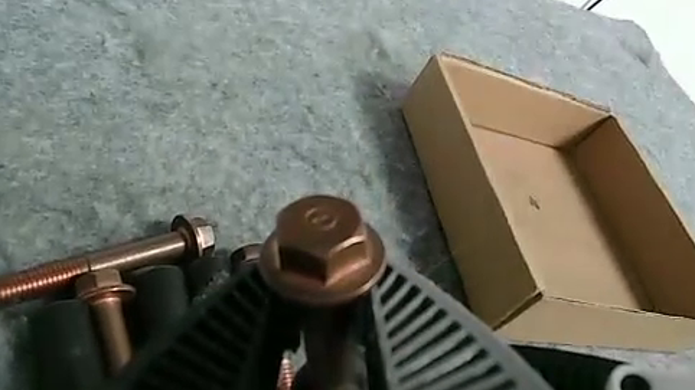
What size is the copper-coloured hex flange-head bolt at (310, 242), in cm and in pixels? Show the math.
Actual size: about 2.0 cm
Endpoints: (280, 212), (361, 294)
Apparent size = sqrt((361 - 280)^2 + (294 - 212)^2) = 115 px
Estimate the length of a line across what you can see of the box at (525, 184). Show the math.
Actual size: about 18.3 cm
Endpoints: (442, 55), (630, 347)
Apparent size = sqrt((630 - 442)^2 + (347 - 55)^2) = 347 px
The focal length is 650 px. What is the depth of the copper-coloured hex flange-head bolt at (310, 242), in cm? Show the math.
Distance = focal length * actual size / apparent size = 650 * 2.0 / 115 = 11.3 cm
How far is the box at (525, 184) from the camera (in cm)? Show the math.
Distance = focal length * actual size / apparent size = 650 * 18.3 / 347 = 34.3 cm
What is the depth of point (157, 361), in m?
0.097
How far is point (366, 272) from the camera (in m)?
0.112
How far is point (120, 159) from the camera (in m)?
0.262
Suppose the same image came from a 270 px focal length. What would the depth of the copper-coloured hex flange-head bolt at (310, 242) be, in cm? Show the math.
Distance = focal length * actual size / apparent size = 270 * 2.0 / 115 = 4.7 cm
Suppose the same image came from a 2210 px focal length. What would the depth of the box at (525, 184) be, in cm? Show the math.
Distance = focal length * actual size / apparent size = 2210 * 18.3 / 347 = 116.6 cm
